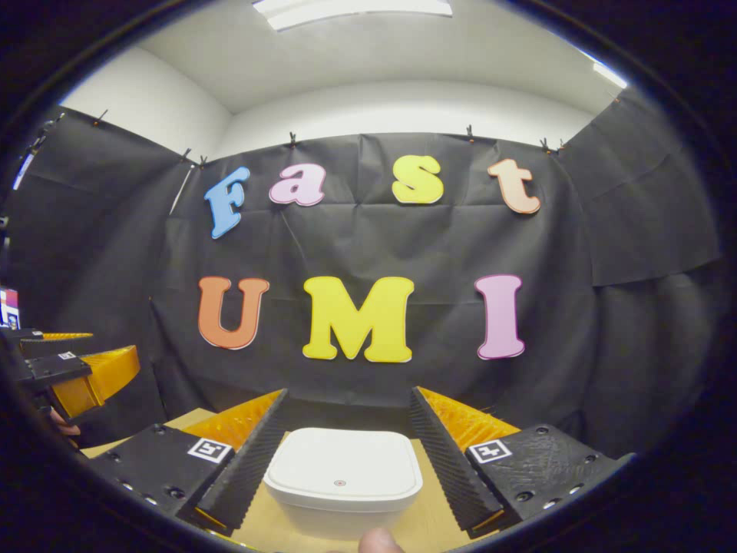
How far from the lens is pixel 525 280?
69.2 centimetres

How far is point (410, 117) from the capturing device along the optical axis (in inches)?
48.95

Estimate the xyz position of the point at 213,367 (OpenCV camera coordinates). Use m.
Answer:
(-0.564, 0.377, 0.706)

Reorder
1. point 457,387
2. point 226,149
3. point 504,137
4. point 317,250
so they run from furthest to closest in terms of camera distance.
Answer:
1. point 226,149
2. point 504,137
3. point 317,250
4. point 457,387

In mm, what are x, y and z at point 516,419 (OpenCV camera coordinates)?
(550, 572, 609)

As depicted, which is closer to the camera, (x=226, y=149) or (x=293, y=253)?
(x=293, y=253)

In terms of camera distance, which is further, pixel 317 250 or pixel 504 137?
pixel 504 137

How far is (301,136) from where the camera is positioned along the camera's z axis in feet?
3.40

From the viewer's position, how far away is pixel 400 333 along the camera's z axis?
2.368 feet

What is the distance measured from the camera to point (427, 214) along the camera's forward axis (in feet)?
2.64

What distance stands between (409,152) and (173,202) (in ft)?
3.56

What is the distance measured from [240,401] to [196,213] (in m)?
0.93

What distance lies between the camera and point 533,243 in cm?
70.9

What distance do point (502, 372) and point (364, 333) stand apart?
485mm

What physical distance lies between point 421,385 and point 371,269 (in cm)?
44.7

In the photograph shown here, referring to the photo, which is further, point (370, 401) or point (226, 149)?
point (226, 149)

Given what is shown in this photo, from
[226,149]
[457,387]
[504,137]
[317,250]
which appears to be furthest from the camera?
[226,149]

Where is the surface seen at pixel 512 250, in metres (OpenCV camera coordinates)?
(0.491, -0.103, 0.725)

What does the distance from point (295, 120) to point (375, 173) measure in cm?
112.9

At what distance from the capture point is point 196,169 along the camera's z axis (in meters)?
0.91

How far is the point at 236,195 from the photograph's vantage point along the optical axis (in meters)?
0.87

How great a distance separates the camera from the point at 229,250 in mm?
826

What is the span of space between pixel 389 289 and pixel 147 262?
94.6 cm
